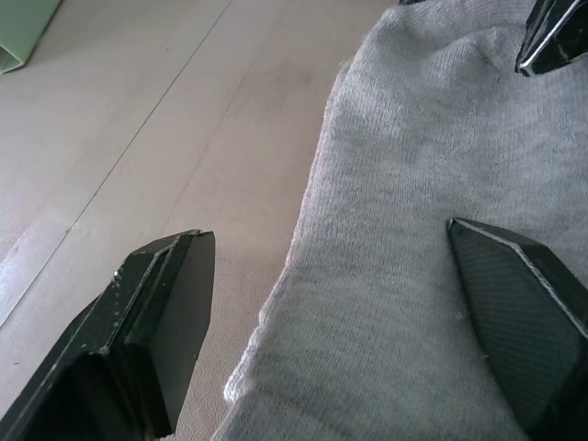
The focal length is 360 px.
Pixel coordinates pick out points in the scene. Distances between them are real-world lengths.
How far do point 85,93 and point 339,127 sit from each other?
131 mm

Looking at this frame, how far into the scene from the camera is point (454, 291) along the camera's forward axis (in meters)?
0.095

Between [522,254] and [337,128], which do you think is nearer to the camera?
[522,254]

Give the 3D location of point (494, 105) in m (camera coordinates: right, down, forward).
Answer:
(0.069, -0.039, 0.124)

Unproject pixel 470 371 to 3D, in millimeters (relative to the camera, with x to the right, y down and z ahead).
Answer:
(39, 34, 79)

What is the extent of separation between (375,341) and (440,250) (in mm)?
36

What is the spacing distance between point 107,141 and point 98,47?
8.4 centimetres

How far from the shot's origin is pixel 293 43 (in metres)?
0.158

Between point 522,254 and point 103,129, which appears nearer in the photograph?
point 522,254

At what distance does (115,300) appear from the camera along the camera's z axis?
6.4 cm

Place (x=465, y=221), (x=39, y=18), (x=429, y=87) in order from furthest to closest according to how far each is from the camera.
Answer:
(x=39, y=18) > (x=429, y=87) > (x=465, y=221)

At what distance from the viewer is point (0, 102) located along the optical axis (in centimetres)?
18.2

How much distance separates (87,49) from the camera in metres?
0.196

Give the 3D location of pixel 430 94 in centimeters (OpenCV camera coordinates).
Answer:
(4.8, -4.4, 12.7)

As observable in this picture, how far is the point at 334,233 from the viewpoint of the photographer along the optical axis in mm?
98

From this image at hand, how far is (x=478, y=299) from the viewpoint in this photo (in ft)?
0.292

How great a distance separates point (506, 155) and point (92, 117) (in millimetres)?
165

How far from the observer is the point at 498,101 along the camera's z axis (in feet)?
0.408

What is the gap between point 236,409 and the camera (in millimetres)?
69

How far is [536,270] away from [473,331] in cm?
2.7

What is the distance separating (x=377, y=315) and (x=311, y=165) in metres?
0.053

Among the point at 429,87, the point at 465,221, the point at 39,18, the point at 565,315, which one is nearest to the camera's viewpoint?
the point at 565,315

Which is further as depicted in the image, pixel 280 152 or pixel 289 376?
pixel 280 152
